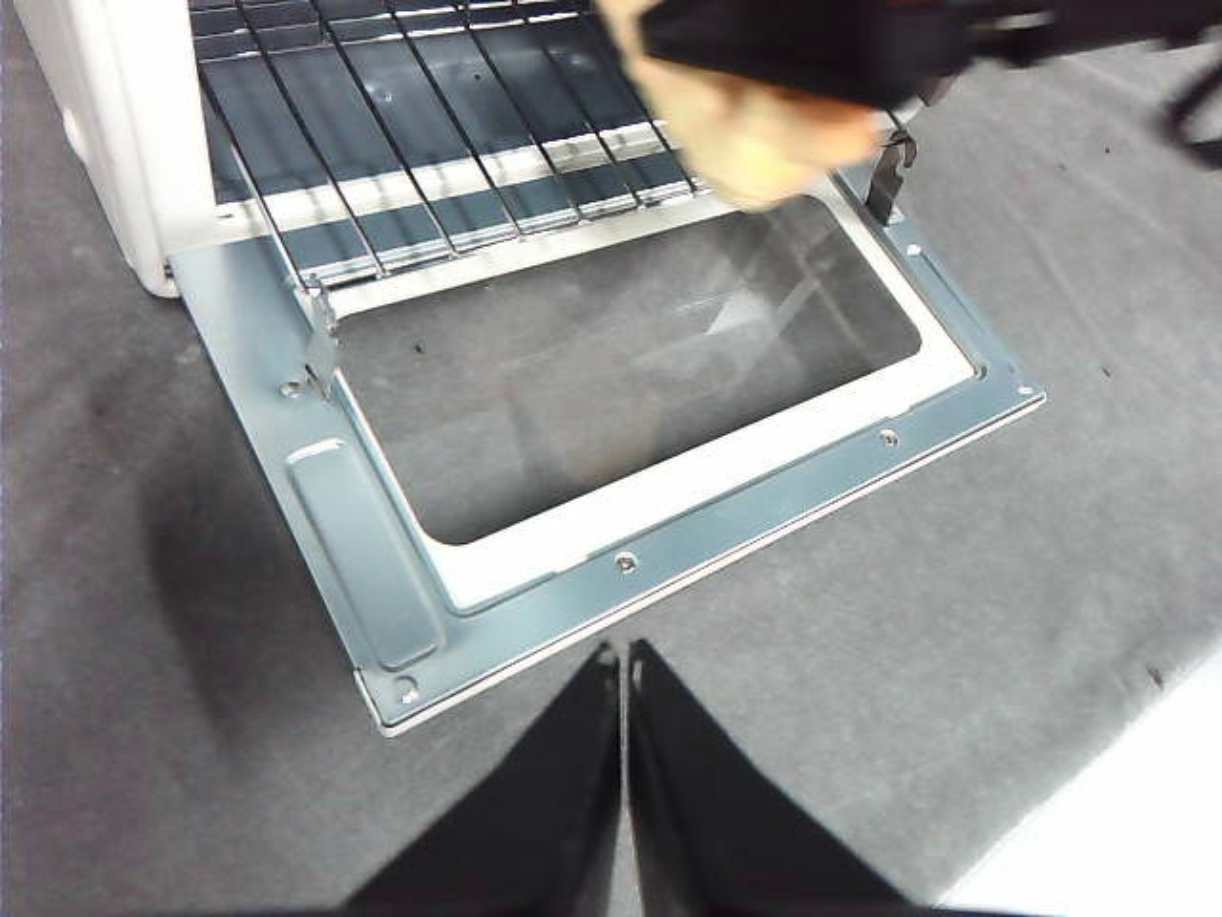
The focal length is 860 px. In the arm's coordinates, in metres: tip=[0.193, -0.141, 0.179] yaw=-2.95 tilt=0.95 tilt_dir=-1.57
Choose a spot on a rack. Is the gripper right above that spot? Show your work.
Rack: at (400, 113)
Where the gripper would land: (488, 822)
Offset right in the image ≈ -0.062 m
Offset up in the image ≈ 0.256 m
Image right, in the arm's axes = (cos(yaw), sin(yaw)) = (cos(-2.95), sin(-2.95)) = (-0.982, -0.190)
Image up, in the arm's axes = (-sin(yaw), cos(yaw)) = (0.190, -0.982)
Move = offset right × image right + offset up × image up = -0.062 × (-0.982, -0.190) + 0.256 × (0.190, -0.982) = (0.110, -0.240) m
Target = tip + move = (0.193, -0.141) + (0.110, -0.240) = (0.303, -0.381) m
Length of the move = √(0.110² + (-0.240)²) = 0.264 m
Lined up (within 0.02 m)? 0.264 ≥ 0.02, so no
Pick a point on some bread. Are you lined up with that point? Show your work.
Bread: at (764, 132)
Where the gripper would land: (488, 822)
Offset right in the image ≈ 0.046 m
Offset up in the image ≈ 0.157 m
Image right, in the arm's axes = (cos(yaw), sin(yaw)) = (cos(-2.95), sin(-2.95)) = (-0.982, -0.190)
Image up, in the arm's axes = (-sin(yaw), cos(yaw)) = (0.190, -0.982)
Move = offset right × image right + offset up × image up = 0.046 × (-0.982, -0.190) + 0.157 × (0.190, -0.982) = (-0.015, -0.163) m
Target = tip + move = (0.193, -0.141) + (-0.015, -0.163) = (0.178, -0.304) m
Length of the move = √((-0.015)² + (-0.163)²) = 0.164 m
Lined up (within 0.02 m)? 0.164 ≥ 0.02, so no
